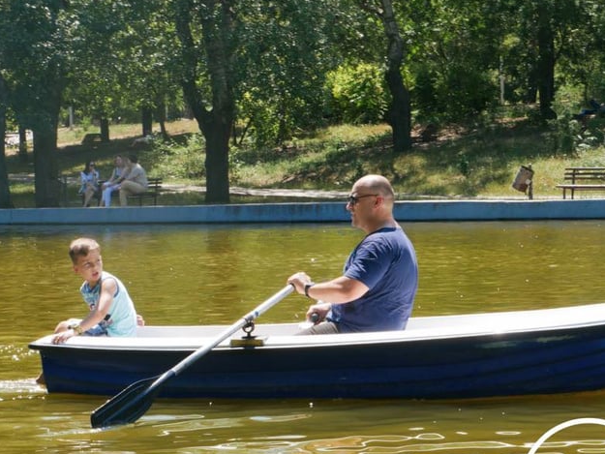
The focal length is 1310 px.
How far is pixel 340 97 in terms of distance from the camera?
1994 inches

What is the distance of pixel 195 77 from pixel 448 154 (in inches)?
416

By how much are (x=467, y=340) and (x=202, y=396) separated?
200 centimetres

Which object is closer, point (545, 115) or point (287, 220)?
point (287, 220)

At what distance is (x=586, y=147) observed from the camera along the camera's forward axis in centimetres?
3774

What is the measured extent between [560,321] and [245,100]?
25629 millimetres

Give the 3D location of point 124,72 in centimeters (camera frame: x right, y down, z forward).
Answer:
(-455, -396, 3326)

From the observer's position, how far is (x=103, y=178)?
49.1m

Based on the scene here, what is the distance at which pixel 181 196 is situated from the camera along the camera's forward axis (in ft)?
124

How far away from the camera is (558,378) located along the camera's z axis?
925cm

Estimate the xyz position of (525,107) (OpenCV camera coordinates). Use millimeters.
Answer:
(7673, -4105, 45346)

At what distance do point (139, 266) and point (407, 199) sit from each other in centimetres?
1446

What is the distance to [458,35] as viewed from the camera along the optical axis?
4633cm

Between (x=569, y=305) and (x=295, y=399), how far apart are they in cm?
579

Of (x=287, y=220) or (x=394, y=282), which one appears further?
(x=287, y=220)

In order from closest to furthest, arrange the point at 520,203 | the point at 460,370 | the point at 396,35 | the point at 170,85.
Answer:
the point at 460,370
the point at 520,203
the point at 170,85
the point at 396,35

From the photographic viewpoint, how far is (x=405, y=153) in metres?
42.3

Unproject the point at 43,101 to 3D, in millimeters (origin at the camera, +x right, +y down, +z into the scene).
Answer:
(-6699, -3251, 33554)

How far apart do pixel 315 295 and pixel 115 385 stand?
1790 mm

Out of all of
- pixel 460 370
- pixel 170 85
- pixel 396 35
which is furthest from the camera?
pixel 396 35

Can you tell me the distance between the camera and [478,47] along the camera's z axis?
4588 centimetres

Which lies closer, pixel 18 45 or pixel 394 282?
pixel 394 282

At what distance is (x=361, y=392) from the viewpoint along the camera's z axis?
932cm
